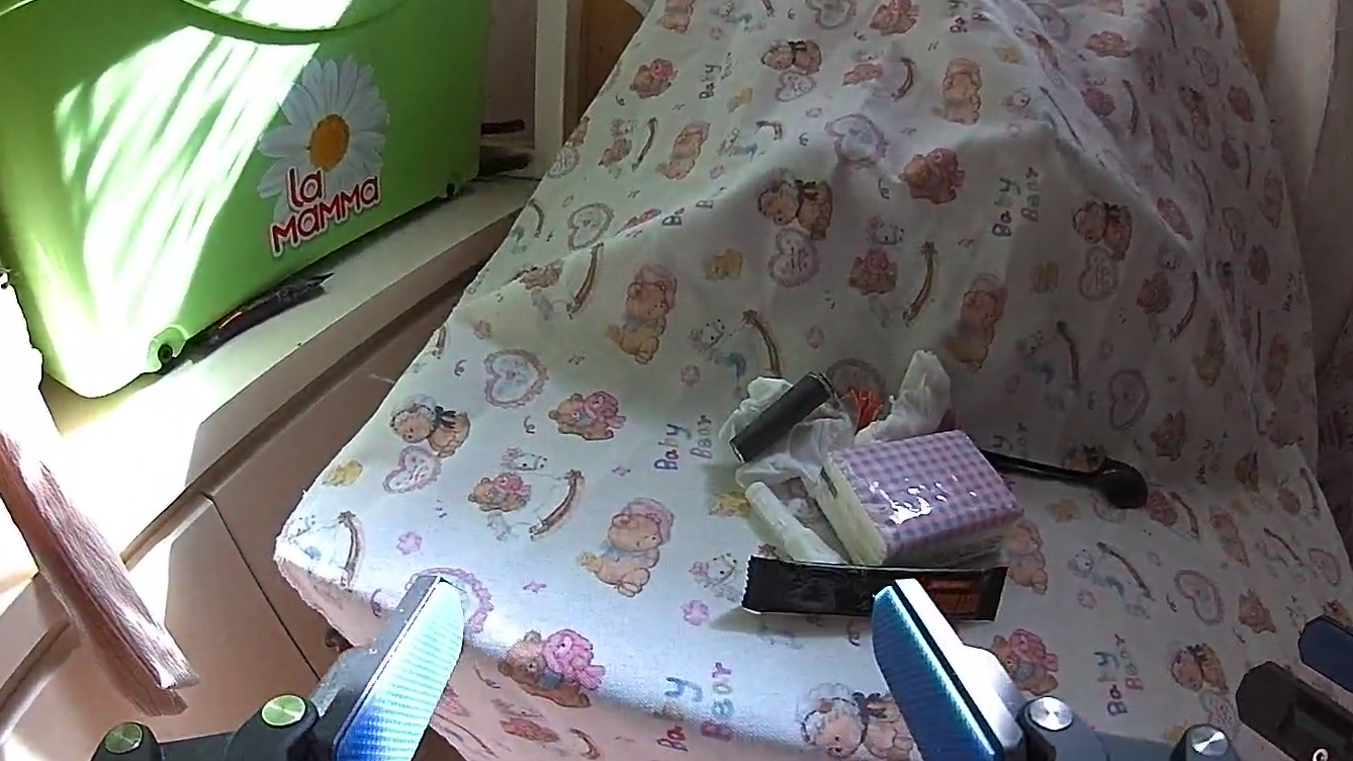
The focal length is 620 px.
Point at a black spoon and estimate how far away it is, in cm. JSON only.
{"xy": [1106, 478], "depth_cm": 26.7}
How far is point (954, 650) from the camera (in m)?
0.086
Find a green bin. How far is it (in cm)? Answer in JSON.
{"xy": [191, 95], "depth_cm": 20.9}
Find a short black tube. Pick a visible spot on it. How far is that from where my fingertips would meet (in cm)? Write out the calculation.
Where the fingertips would meet: at (661, 579), depth ≈ 13.1 cm
Short black tube: at (783, 416), depth ≈ 26.1 cm
Forward = object depth - fingertip depth = 26.1 - 13.1 = 13.0 cm
Right of the fingertips ≈ 5.2 cm
Down from the fingertips ≈ -3.5 cm
Distance = √(forward² + right² + down²) = √(13.0² + 5.2² + (-3.5)²) = 14.4 cm
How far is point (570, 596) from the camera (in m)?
0.209
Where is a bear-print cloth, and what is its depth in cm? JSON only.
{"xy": [920, 168], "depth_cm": 27.0}
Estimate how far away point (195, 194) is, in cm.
24.0
